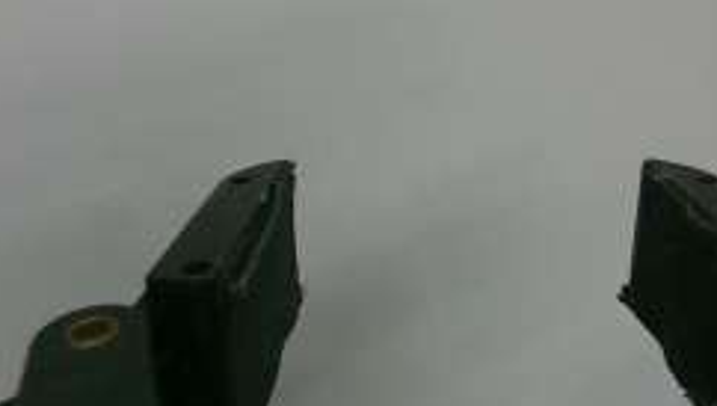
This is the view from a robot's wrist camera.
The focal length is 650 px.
- Along the viewing direction, how far away is pixel (439, 63)? Measure in m. Number only.
= 0.166
- How far from the camera would you say pixel (342, 211) is? Measure in m. Number only.
= 0.144
- whether pixel (469, 66) is farther from the viewer than pixel (22, 176)
(Y/N)
= Y
- How far into the scene is pixel (641, 40), counting from the camera? Measure in m. Number only.
= 0.184
- Distance from camera: which is greater, pixel (638, 51) or pixel (182, 99)?
= pixel (638, 51)
- How long would a straight line from pixel (182, 99) to pixel (342, 211) be? Measure in m. Number only.
= 0.045
